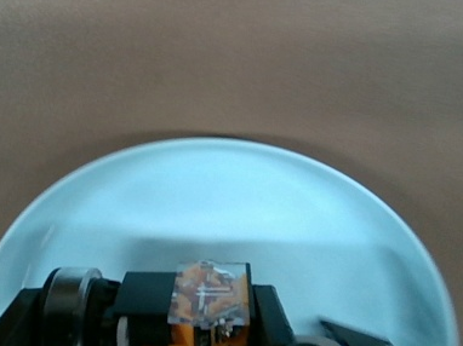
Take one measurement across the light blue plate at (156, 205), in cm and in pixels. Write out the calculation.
True span ≈ 15.3 cm
Edge pixels: (10, 229), (437, 270)
Apparent span = sqrt((437 - 10)^2 + (270 - 229)^2) = 429 px
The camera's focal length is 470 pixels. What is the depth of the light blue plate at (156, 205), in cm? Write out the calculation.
Depth = focal length * true span / apparent span = 470 * 15.3 / 429 = 16.8 cm
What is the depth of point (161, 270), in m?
0.191
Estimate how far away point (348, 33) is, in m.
0.165
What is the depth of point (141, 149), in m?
0.161
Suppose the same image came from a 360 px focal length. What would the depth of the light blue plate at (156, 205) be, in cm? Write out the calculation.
Depth = focal length * true span / apparent span = 360 * 15.3 / 429 = 12.8 cm
